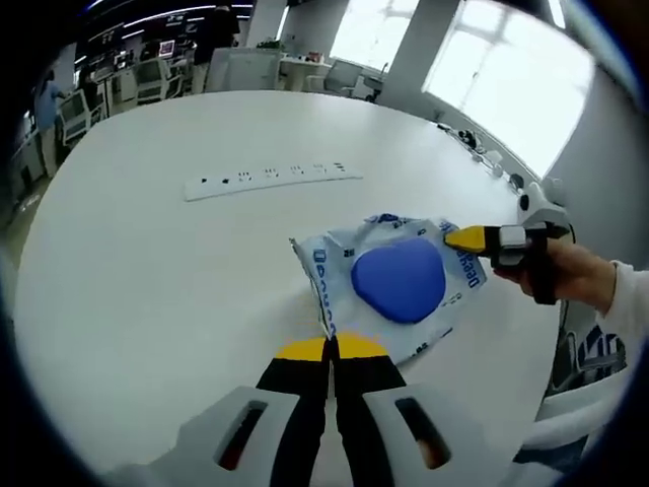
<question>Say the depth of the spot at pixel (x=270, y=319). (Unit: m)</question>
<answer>Relative to the camera, the spot at pixel (x=270, y=319) sits at a depth of 0.175 meters.</answer>
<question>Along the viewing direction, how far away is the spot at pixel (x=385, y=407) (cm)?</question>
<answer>Along the camera's viewing axis, the spot at pixel (x=385, y=407) is 5.0 centimeters out.</answer>
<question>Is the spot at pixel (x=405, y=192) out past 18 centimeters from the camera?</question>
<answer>yes</answer>
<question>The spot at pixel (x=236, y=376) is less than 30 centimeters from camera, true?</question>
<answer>yes</answer>
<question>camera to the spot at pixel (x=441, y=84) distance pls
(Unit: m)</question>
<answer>The spot at pixel (x=441, y=84) has a depth from the camera of 1.765 meters.</answer>
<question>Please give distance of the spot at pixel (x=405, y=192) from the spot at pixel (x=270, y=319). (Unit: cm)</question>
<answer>Taking depth into account, the spot at pixel (x=405, y=192) and the spot at pixel (x=270, y=319) are 32.3 centimeters apart.</answer>
